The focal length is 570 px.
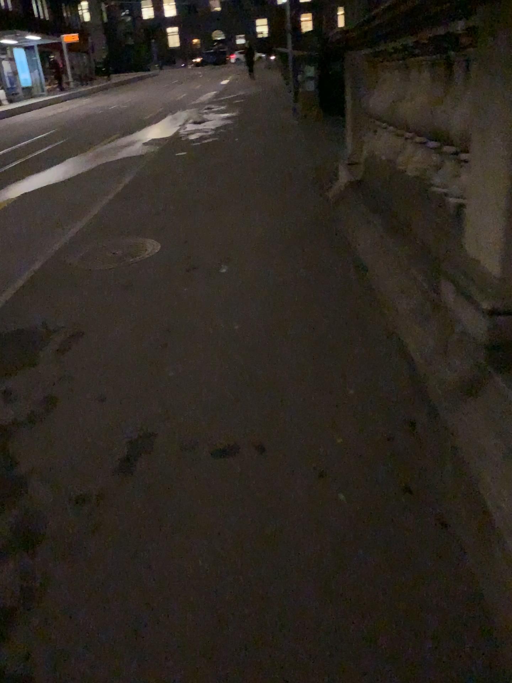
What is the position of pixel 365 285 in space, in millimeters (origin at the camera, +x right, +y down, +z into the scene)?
(635, -279, 3252)

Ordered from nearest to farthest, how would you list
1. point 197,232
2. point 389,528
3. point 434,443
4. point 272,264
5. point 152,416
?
1. point 389,528
2. point 434,443
3. point 152,416
4. point 272,264
5. point 197,232

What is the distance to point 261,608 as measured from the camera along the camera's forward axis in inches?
58.8

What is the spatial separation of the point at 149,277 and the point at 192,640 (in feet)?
9.18

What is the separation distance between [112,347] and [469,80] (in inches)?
83.1

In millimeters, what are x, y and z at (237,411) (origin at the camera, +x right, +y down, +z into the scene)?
(-73, 319, 2346)

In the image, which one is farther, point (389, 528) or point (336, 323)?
point (336, 323)

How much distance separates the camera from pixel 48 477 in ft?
6.90

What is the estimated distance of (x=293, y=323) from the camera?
9.99 ft

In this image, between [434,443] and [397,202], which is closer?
[434,443]

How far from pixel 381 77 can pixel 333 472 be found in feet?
9.60

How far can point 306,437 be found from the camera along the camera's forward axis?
83.4 inches

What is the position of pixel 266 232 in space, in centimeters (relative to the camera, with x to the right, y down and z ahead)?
(9, -81, 451)

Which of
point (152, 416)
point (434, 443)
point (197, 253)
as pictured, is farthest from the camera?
point (197, 253)

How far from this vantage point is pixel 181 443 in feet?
7.17

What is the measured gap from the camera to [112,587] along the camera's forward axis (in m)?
1.62

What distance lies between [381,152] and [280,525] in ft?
8.71

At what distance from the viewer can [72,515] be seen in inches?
75.3

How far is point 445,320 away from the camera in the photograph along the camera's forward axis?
193 cm

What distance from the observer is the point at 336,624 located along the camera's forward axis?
1.42 meters

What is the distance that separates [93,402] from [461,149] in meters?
1.88

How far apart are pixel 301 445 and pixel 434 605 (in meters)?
0.76

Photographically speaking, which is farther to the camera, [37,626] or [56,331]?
[56,331]
